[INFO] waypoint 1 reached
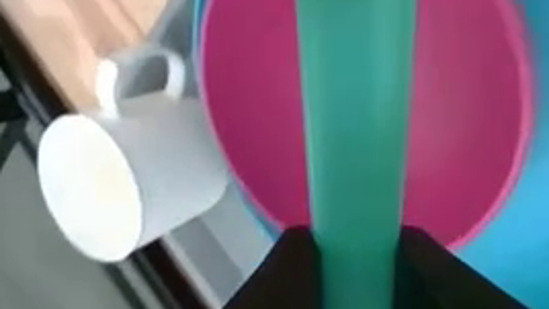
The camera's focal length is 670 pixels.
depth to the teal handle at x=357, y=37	9.0cm
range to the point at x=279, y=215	31.2cm
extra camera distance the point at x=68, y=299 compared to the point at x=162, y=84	183.1cm
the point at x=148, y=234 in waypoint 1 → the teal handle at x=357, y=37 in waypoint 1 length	29.9cm
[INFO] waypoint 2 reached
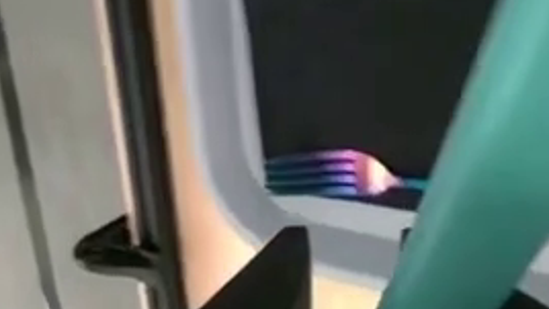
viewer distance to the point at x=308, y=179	36.8cm
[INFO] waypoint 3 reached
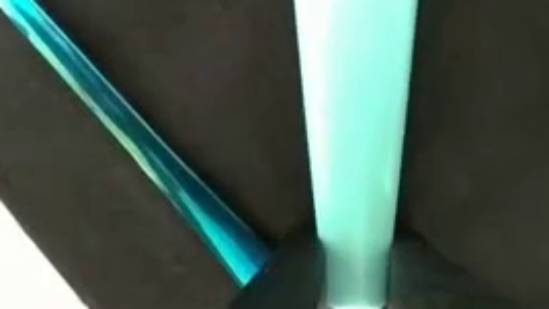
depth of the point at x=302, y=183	10.6cm
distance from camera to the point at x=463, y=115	9.6cm
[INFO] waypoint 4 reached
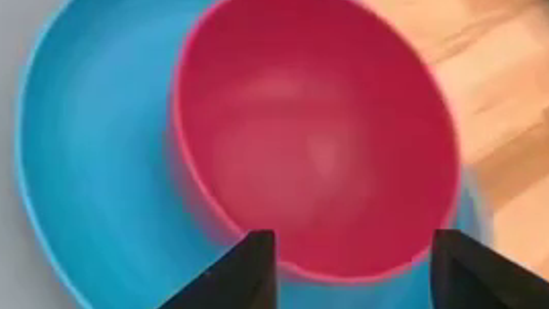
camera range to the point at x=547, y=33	59.2cm
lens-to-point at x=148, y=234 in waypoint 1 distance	37.1cm
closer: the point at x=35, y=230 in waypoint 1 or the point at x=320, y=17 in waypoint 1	the point at x=320, y=17 in waypoint 1
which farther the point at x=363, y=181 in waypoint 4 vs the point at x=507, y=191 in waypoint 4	the point at x=507, y=191 in waypoint 4
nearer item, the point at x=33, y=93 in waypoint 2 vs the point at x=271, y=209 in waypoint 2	the point at x=271, y=209 in waypoint 2
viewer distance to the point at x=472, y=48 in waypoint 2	28.7cm
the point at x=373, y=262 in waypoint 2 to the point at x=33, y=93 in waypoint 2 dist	160.9cm
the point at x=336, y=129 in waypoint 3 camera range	9.4cm
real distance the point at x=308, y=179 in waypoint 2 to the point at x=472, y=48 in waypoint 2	12.2cm
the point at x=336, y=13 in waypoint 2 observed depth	32.0cm
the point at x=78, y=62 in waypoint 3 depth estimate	10.4cm
